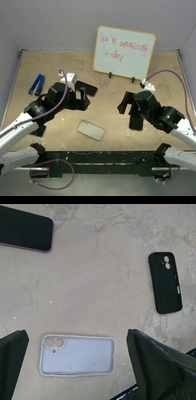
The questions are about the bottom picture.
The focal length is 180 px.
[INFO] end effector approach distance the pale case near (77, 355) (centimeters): 8
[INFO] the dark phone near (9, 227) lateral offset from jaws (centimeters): left: 13
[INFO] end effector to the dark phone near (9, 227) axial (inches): 9
